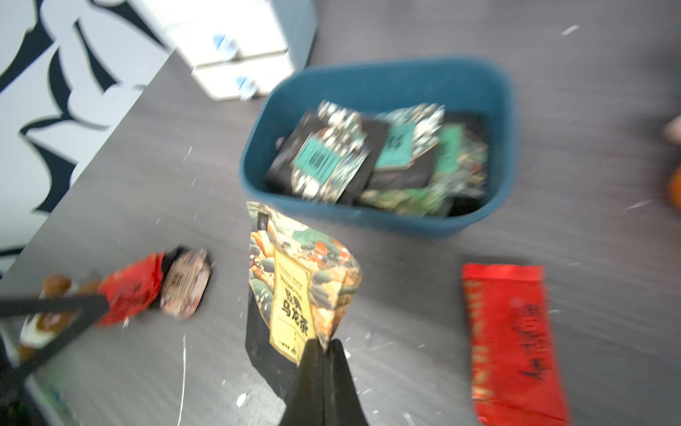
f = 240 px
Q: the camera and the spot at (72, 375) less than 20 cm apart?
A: no
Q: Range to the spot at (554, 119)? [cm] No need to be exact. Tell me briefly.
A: In this image, the depth of the spot at (554, 119) is roughly 24 cm.
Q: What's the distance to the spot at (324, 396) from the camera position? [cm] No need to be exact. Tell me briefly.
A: The camera sees the spot at (324, 396) at a depth of 7 cm.
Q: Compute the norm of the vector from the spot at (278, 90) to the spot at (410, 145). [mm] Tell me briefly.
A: The Euclidean distance from the spot at (278, 90) to the spot at (410, 145) measures 166 mm.
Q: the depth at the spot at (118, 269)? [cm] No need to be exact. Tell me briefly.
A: The depth of the spot at (118, 269) is 33 cm.
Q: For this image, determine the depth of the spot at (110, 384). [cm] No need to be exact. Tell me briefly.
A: The range from the camera to the spot at (110, 384) is 27 cm.
